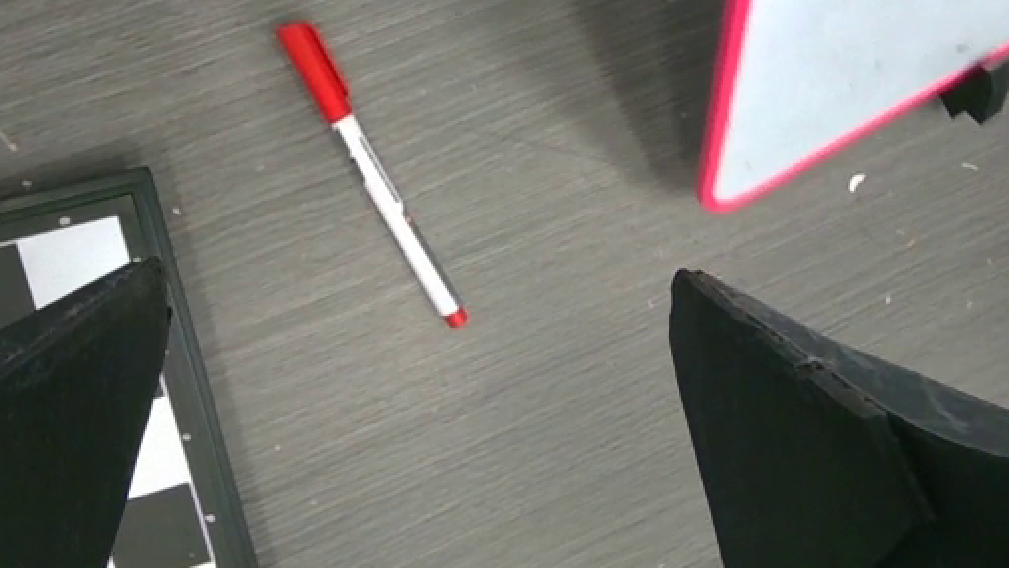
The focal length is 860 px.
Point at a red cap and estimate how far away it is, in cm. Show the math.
Position in the image: (298, 36)
Opposite edges: (292, 23), (342, 118)
Apparent span = sqrt((342 - 292)**2 + (118 - 23)**2) = 107 px
True span ~ 4.1 cm
Depth = focal length * true span / apparent span = 860 * 4.1 / 107 = 33.0 cm
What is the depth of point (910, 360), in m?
0.425
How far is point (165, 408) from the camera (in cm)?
32.4
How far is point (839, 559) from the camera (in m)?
0.087
